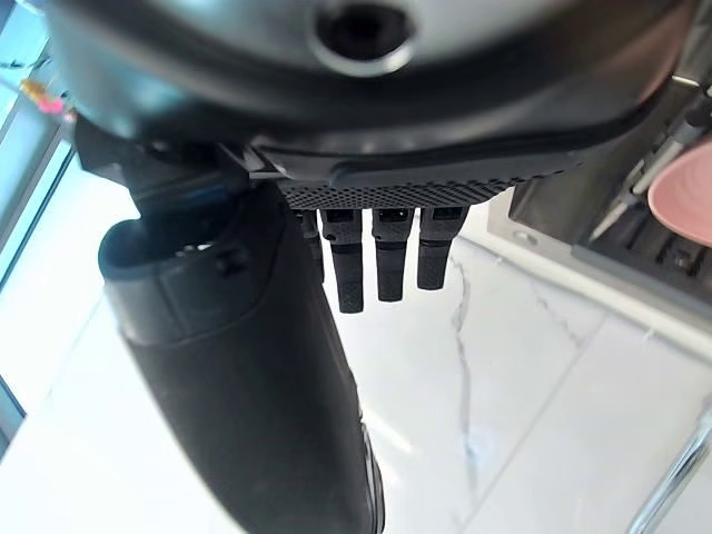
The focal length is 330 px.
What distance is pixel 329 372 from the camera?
6.4 centimetres

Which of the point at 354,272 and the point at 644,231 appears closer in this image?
the point at 354,272

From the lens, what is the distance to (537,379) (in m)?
0.50

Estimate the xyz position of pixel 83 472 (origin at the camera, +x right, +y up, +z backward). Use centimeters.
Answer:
(-49.4, -35.0, -60.9)

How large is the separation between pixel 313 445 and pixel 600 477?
1.901 ft

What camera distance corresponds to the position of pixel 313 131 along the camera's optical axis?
0.168 feet

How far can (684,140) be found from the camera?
208 millimetres

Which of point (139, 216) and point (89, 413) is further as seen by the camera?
point (89, 413)

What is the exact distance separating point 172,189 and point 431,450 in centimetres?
58.2

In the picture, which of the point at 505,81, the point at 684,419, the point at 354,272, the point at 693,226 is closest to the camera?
the point at 505,81

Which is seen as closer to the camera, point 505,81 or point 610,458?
point 505,81

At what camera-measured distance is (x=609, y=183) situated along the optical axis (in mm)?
293

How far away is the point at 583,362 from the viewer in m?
0.49

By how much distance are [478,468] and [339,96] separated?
590 millimetres

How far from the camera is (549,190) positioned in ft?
1.17

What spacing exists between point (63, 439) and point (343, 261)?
31.17 inches

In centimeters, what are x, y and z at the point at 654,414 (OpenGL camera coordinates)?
(40.2, -18.0, -45.0)

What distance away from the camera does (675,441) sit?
1.436 ft

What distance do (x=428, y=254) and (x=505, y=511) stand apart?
0.52 metres

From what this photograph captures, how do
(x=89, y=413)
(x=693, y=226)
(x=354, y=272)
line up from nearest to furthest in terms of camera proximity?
(x=354, y=272) < (x=693, y=226) < (x=89, y=413)

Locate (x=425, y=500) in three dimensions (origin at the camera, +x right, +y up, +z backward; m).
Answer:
(0.110, -0.343, -0.527)

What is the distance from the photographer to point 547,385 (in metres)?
0.50

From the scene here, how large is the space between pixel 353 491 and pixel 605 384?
548mm
